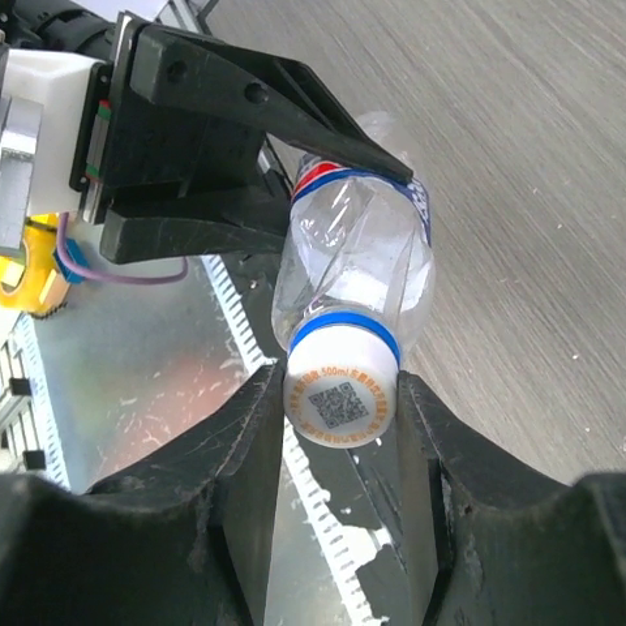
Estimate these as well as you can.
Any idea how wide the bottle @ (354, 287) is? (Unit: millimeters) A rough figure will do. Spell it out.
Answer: Fifty-five millimetres.
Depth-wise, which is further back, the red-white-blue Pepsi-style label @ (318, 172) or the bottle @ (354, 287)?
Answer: The red-white-blue Pepsi-style label.
